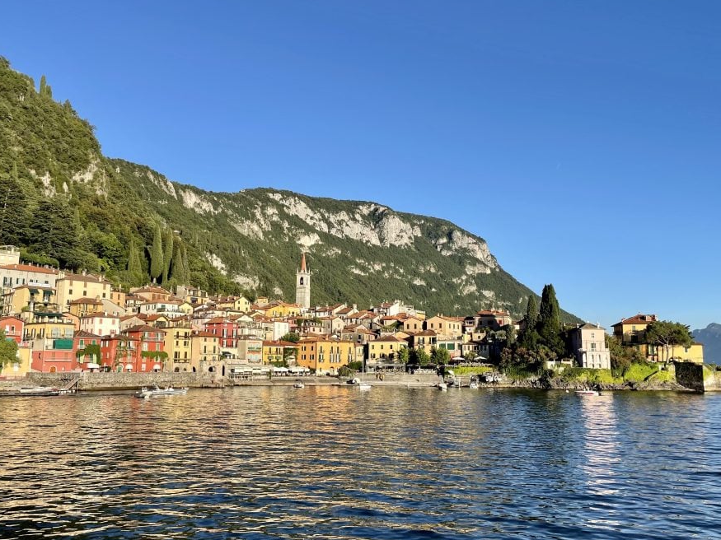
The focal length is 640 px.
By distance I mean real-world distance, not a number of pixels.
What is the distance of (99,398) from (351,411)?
105 feet

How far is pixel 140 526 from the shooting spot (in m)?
22.6

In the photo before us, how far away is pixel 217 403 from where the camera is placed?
71471 mm

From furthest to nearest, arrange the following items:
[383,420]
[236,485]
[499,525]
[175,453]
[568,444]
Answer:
[383,420], [568,444], [175,453], [236,485], [499,525]

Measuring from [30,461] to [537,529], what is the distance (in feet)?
86.2

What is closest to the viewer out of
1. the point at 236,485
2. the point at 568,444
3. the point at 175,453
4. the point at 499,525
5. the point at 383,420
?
the point at 499,525

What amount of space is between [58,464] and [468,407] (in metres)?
47.9

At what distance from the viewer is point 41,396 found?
246 ft

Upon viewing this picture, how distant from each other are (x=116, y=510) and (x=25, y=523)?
3.24 metres

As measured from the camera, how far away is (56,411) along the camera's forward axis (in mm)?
57924

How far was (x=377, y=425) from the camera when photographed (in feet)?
175

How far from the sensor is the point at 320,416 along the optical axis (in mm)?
58989

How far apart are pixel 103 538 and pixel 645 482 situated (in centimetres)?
2552

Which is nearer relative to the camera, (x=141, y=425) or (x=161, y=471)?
(x=161, y=471)

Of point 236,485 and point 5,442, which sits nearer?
point 236,485

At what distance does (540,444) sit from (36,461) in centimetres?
3174

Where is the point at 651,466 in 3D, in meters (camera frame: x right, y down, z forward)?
(16.53, 11.20, 36.83)

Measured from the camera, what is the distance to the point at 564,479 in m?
32.8

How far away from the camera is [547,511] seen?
26148 mm

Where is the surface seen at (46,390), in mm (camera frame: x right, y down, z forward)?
(-39008, 15043, 78417)

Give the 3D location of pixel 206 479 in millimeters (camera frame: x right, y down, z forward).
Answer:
(-7354, 10013, 30355)

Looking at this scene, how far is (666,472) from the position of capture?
34983 millimetres

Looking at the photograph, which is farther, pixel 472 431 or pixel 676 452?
pixel 472 431
